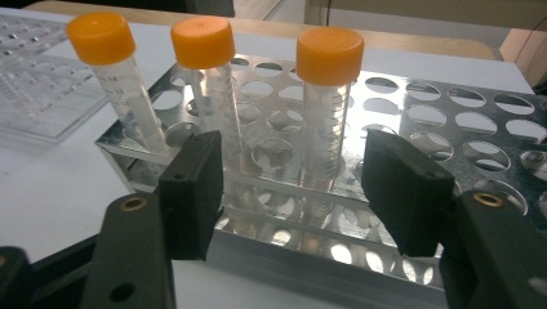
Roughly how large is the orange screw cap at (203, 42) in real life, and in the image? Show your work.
Physical size ≈ 1.9 cm
Opposite edges: (175, 48), (232, 36)
Size in the image = √((232 − 175)² + (48 − 36)²) = 58 px
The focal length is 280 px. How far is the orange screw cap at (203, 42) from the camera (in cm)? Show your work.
Depth = focal length × physical size / size in the image = 280 × 1.9 / 58 = 9.2 cm
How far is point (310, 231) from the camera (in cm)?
13.8
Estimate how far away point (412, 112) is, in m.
0.152
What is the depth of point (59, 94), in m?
0.237
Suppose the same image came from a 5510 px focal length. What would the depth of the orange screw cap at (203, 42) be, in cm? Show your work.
Depth = focal length × physical size / size in the image = 5510 × 1.9 / 58 = 180.5 cm
